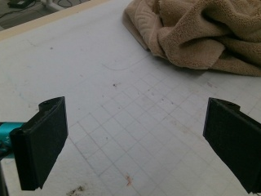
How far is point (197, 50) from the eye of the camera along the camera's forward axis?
28.4 cm

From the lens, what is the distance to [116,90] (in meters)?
0.264

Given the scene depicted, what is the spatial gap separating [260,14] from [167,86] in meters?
0.167

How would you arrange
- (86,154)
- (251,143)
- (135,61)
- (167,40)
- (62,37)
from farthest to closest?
(62,37)
(135,61)
(167,40)
(86,154)
(251,143)

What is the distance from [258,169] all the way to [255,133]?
0.52 inches

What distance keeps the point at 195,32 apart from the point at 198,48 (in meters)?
0.029

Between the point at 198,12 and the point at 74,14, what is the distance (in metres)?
0.291

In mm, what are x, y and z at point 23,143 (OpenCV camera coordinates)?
(-39, 17, 61)

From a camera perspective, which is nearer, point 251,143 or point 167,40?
point 251,143

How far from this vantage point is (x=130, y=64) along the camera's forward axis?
0.304 meters

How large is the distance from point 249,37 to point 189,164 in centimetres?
21.4

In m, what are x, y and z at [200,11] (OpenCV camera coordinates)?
(0.099, -0.124, 0.258)

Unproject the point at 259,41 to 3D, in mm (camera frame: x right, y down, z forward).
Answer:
(197, -85, 283)

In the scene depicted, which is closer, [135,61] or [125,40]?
[135,61]

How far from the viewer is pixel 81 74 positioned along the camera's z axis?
0.282 m

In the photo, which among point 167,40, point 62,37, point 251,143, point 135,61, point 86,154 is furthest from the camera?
point 62,37

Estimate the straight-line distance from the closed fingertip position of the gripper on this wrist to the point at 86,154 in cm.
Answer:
11.4

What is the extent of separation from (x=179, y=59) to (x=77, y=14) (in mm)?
281

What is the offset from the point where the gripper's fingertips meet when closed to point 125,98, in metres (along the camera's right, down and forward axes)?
(-0.010, -0.007, 0.141)

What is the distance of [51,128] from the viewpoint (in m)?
0.078

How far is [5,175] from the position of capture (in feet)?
0.582

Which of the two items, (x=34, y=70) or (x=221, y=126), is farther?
(x=34, y=70)

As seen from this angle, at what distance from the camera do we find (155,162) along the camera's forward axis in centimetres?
19.9

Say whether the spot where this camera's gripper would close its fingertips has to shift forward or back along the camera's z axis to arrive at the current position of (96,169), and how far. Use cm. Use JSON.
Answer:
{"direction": "forward", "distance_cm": 7.5}

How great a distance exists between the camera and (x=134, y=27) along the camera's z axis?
1.217ft

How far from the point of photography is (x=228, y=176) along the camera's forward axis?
0.638 feet

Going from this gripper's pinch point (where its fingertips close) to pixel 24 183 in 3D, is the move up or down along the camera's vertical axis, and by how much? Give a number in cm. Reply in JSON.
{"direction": "down", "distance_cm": 2.5}
